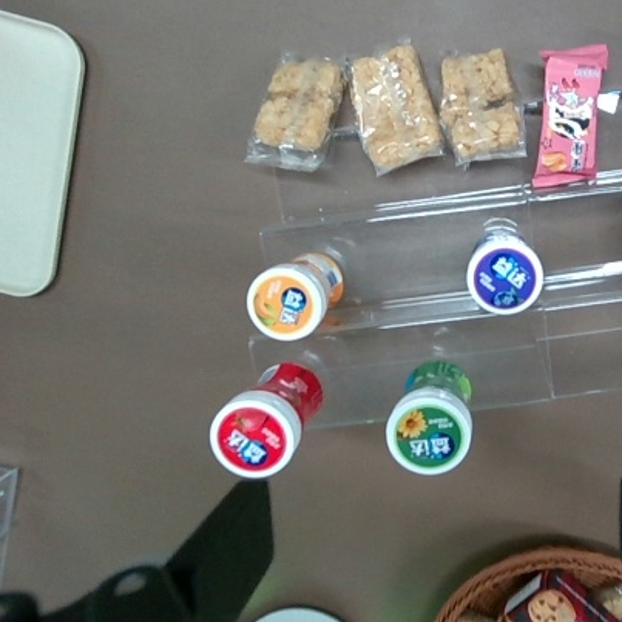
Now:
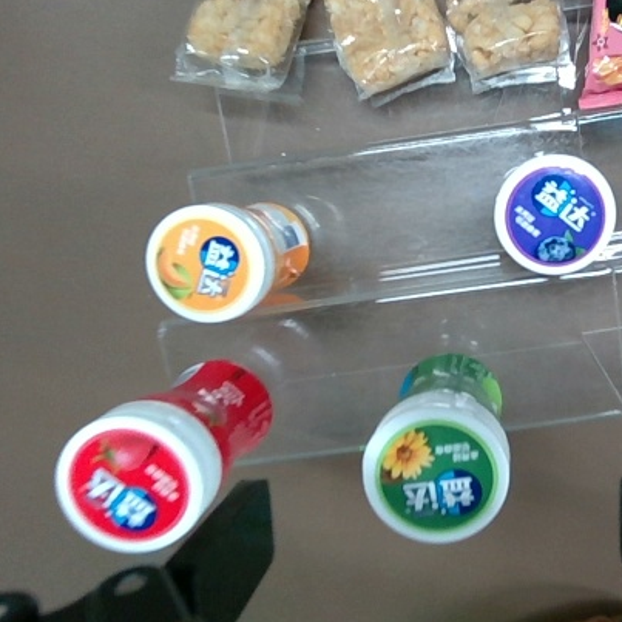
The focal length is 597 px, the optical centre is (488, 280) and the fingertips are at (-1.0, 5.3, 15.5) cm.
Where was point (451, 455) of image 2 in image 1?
[437, 424]
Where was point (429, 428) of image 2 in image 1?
[425, 409]
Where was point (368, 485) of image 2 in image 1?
[389, 441]
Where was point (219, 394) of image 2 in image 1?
[294, 385]
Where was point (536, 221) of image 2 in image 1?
[492, 281]
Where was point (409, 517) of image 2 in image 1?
[412, 459]
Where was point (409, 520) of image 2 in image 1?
[412, 461]
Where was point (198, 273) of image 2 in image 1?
[279, 310]
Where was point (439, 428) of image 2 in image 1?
[430, 409]
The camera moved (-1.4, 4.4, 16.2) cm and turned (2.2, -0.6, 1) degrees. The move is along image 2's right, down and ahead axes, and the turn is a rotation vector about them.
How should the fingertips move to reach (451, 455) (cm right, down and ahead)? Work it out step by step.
In image 1: (437, 424)
Lens distortion: small
With the camera's turn undone = (437, 424) rotated by (-2.2, 0.6, -1) degrees = (446, 449)
Parallax in y = 449 - 455 = -6 px, too small to triangulate
Depth by eye ≈ 22.0 cm
Right of the camera = (x - centre x) · depth / focal length = (451 - 488) · 22.0 / 597 = -1.4 cm
Down from the camera = (y - centre y) · depth / focal length = (455 - 280) · 22.0 / 597 = 6.4 cm
From the fingertips = (right, down, depth) - fingertips = (-1.4, 6.4, 22.0) - (-1.0, 5.3, 15.5) = (-0.4, 1.1, 6.5) cm
Between the fingers? no
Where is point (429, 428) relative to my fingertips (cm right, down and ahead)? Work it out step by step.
In image 1: (425, 409)
Lens distortion: small
With the camera's turn undone = (425, 409) rotated by (-2.2, 0.6, -1) degrees = (433, 434)
Parallax in y = 434 - 428 = 6 px, too small to triangulate
Depth by eye ≈ 21.9 cm
Right of the camera = (x - centre x) · depth / focal length = (429 - 488) · 21.9 / 597 = -2.2 cm
Down from the camera = (y - centre y) · depth / focal length = (428 - 280) · 21.9 / 597 = 5.4 cm
From the fingertips = (right, down, depth) - fingertips = (-2.2, 5.4, 21.9) - (-1.0, 5.3, 15.5) = (-1.2, 0.1, 6.4) cm
Between the fingers? no
